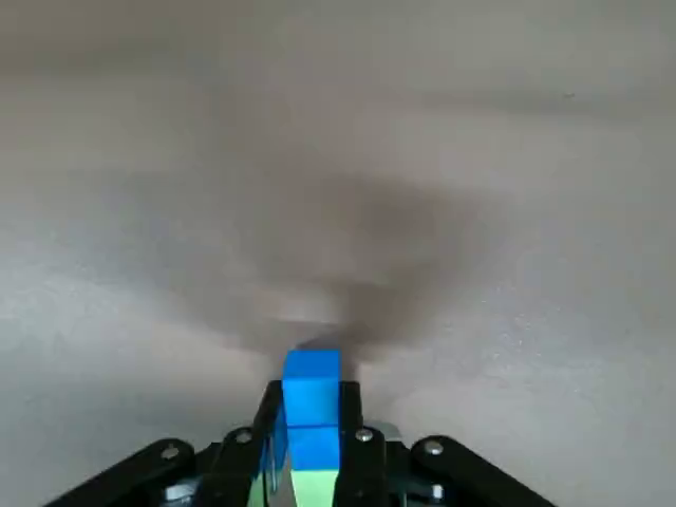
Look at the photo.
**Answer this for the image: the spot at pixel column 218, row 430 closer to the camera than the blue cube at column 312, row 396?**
no

